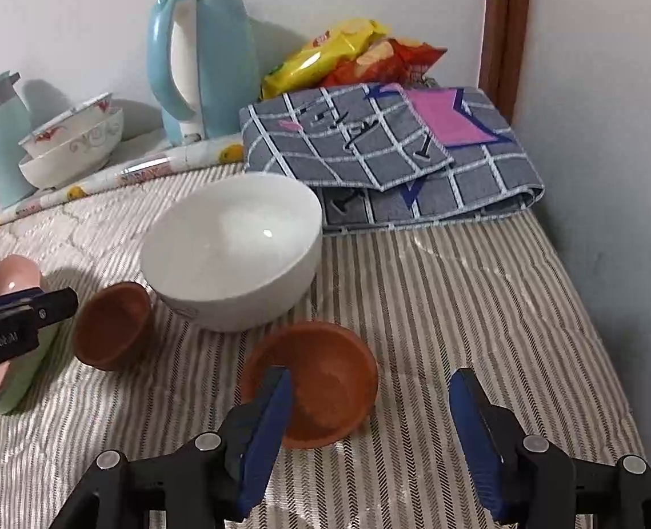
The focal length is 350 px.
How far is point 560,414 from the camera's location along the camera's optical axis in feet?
0.539

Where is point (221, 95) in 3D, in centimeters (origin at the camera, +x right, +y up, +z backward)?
(-13.2, 20.6, -38.5)

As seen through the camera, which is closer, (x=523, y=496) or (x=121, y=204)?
(x=523, y=496)

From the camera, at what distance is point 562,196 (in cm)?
39.6

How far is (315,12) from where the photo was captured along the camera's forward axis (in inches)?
17.29

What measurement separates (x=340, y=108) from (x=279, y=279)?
229mm

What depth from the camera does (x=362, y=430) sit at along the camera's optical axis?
178mm

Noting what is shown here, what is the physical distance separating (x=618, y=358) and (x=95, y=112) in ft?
2.493

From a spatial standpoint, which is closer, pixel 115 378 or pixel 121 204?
pixel 115 378

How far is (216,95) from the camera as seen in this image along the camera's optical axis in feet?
1.250

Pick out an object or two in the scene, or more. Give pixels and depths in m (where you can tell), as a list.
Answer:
- white bowl (234, 250): 0.262 m
- pink plate (8, 284)

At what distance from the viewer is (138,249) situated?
1.015 ft

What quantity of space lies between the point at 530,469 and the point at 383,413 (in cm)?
13.2

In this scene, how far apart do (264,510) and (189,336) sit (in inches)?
5.08

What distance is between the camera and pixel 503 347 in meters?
0.204

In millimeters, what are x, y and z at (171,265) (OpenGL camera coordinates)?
(-107, 1, -226)

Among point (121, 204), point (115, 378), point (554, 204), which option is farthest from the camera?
point (554, 204)

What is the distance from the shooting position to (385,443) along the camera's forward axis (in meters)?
0.172
